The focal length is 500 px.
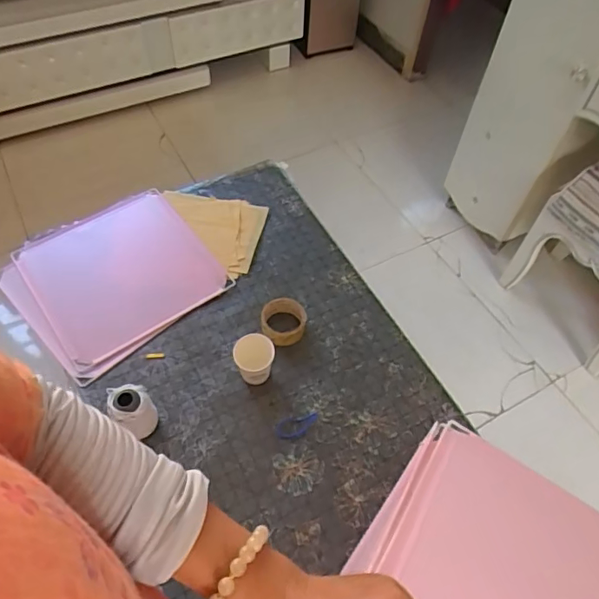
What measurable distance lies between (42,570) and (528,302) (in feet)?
5.998

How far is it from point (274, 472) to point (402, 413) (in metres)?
0.263

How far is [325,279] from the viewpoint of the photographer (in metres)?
1.113

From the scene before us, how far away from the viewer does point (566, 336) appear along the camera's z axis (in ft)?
5.695

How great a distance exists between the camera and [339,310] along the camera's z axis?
107.0cm

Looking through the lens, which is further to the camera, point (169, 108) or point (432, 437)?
point (169, 108)

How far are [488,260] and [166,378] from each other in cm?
130.9

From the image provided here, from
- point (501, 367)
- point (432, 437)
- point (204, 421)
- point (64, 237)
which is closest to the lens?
point (432, 437)

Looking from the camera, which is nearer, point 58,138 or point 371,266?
point 371,266

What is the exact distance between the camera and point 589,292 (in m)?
1.693

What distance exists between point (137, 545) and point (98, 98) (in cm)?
209.8

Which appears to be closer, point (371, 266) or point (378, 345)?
point (378, 345)

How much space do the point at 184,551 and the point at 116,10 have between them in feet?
6.840

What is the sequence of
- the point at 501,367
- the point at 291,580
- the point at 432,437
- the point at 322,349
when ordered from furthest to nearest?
1. the point at 501,367
2. the point at 322,349
3. the point at 432,437
4. the point at 291,580

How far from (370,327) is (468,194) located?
978mm

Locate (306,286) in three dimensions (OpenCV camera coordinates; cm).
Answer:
(1.6, -2.8, 109.6)

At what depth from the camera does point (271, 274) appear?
1099mm

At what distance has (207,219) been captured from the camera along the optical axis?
1.165 metres

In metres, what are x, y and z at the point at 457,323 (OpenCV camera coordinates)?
(0.513, 0.077, 1.619)

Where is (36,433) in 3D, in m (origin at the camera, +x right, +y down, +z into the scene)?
(-0.147, 0.075, 0.280)

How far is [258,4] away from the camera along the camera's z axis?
2.230m

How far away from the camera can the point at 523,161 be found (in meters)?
1.513

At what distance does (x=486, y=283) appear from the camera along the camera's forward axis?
1782 mm
